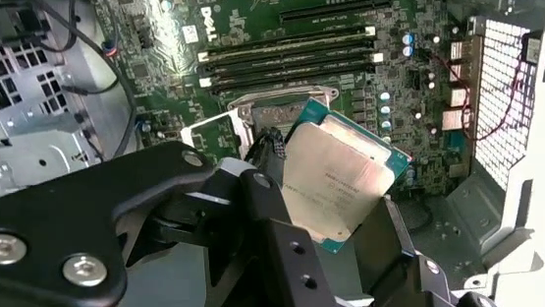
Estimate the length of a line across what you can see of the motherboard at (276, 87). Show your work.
Actual span ~ 28.5 cm
Endpoints: (132, 87), (449, 87)
Apparent span = 449 - 132 = 317 px
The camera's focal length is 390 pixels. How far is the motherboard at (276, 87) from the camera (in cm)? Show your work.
Depth = focal length * actual span / apparent span = 390 * 28.5 / 317 = 35.1 cm
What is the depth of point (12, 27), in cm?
26.1
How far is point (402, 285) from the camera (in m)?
0.122
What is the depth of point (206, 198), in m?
0.104
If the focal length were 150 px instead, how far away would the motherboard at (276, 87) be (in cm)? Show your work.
Depth = focal length * actual span / apparent span = 150 * 28.5 / 317 = 13.5 cm
